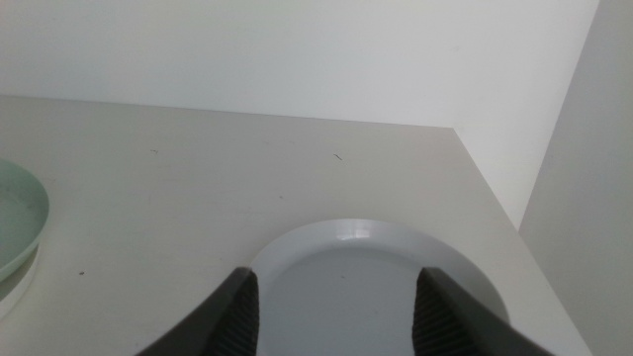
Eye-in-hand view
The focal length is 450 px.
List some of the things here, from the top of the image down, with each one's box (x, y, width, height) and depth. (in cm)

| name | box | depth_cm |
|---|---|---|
| green bowl | [0, 159, 49, 123] | 38.9 |
| white plate | [251, 220, 256, 136] | 34.4 |
| white dish | [0, 248, 39, 71] | 31.1 |

